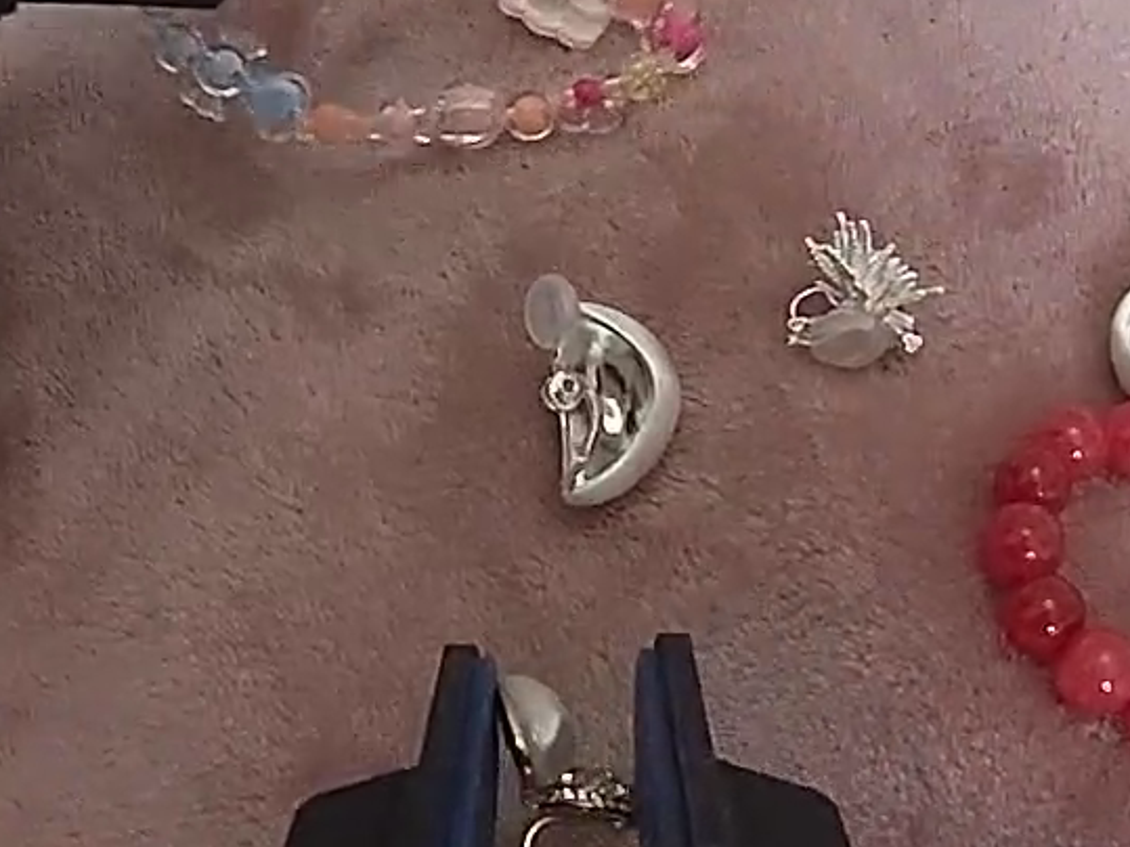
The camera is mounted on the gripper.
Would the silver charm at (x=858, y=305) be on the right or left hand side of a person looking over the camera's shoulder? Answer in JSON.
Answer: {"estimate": "right"}
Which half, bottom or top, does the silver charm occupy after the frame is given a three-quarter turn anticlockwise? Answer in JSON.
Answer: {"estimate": "bottom"}
